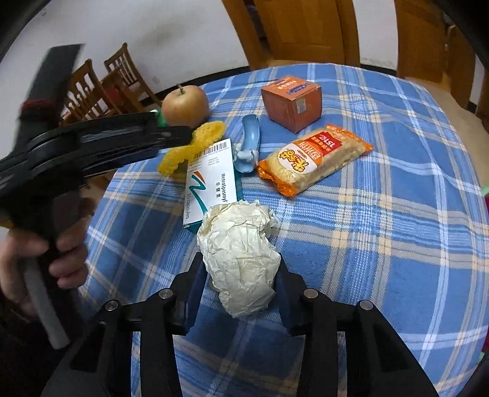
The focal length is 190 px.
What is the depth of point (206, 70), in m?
1.493
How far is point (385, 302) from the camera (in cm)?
8.8
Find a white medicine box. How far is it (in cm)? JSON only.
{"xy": [211, 180], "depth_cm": 16.2}
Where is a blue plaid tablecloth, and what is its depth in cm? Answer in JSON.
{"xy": [381, 231], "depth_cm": 11.2}
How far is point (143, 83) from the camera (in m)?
1.352
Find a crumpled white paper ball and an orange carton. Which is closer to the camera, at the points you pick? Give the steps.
Crumpled white paper ball: pixel (241, 256), depth ~ 9.5 cm
Orange carton: pixel (292, 102), depth ~ 15.1 cm
Depths: 9.5 < 15.1
Closer: crumpled white paper ball
